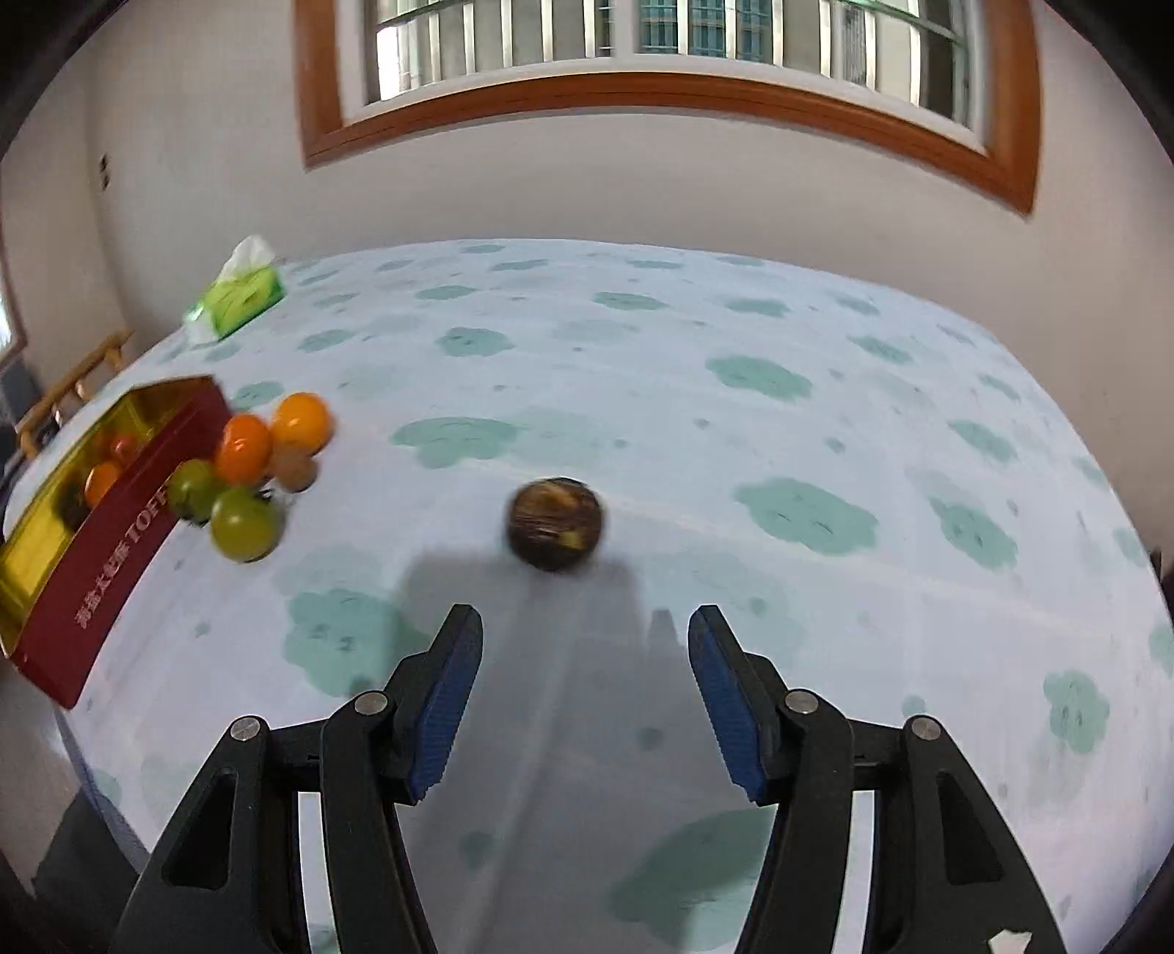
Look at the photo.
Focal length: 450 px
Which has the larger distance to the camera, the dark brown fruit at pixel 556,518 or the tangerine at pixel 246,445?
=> tangerine
